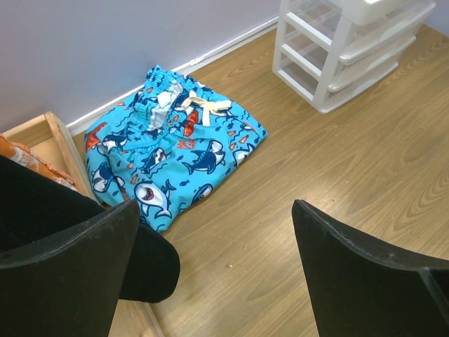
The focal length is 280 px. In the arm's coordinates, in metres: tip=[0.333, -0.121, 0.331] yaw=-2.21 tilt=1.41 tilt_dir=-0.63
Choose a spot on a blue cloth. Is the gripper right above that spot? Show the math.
Blue cloth: pixel (151, 152)
Going straight down, the gripper lands at: (234, 288)
Error right in the image ≈ -0.147 m
Error up in the image ≈ 0.231 m
Image right, in the arm's axes = (cos(yaw), sin(yaw)) = (cos(-2.21), sin(-2.21)) = (-0.597, -0.803)
Image up, in the arm's axes = (-sin(yaw), cos(yaw)) = (0.803, -0.597)
Move = error right × image right + error up × image up = -0.147 × (-0.597, -0.803) + 0.231 × (0.803, -0.597) = (0.273, -0.020) m
Target = tip + move = (0.333, -0.121) + (0.273, -0.020) = (0.606, -0.141) m
Length of the move = √(0.273² + (-0.020)²) = 0.274 m
Lined up (within 0.02 m)? 0.274 ≥ 0.02, so no
